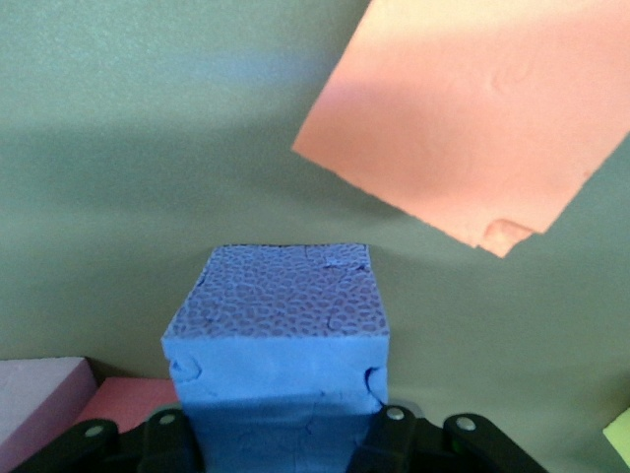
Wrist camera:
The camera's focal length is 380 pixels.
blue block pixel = (281, 345)
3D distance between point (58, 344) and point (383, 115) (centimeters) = 19
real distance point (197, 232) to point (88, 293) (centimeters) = 6
